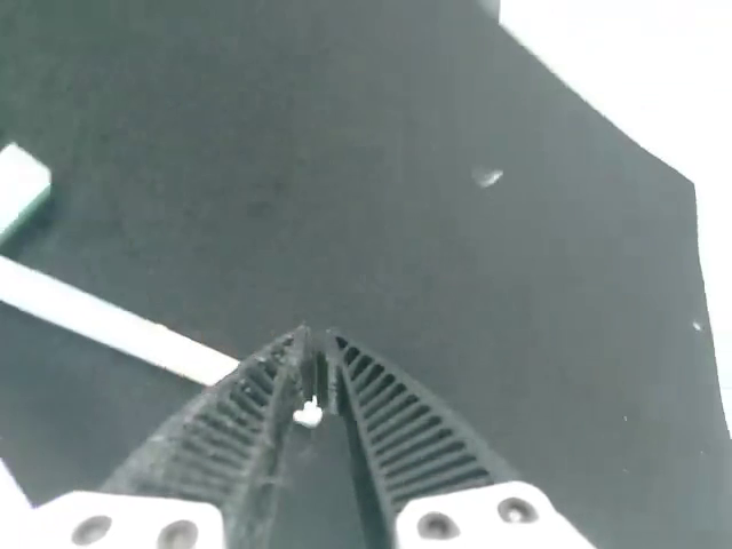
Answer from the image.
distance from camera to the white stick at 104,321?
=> The depth is 0.203 m.
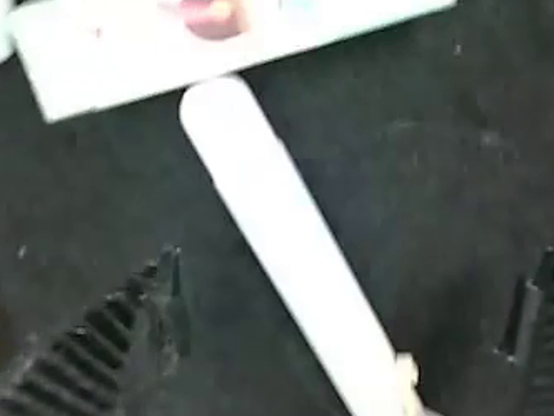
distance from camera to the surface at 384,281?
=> The depth is 0.143 m.
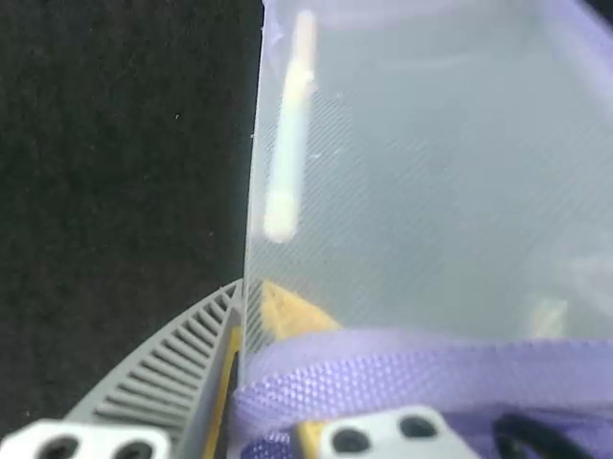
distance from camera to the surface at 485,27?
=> The depth is 0.188 m.
